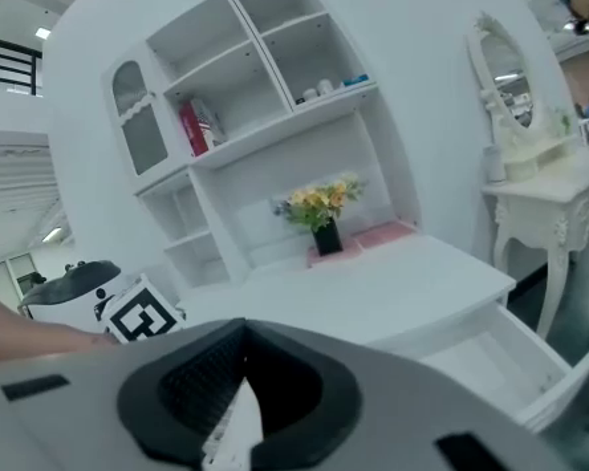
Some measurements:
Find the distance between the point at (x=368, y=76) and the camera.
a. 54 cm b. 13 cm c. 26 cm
a.

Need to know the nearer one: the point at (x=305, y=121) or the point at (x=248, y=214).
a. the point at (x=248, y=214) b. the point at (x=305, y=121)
b.

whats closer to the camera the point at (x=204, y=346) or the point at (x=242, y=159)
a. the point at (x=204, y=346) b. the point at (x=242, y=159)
a.

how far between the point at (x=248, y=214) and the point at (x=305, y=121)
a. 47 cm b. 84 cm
a.

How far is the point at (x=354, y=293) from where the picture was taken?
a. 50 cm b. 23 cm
a.

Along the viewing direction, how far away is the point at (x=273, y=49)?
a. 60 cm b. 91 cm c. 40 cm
a.

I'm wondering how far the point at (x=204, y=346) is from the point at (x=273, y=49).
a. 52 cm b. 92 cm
b.

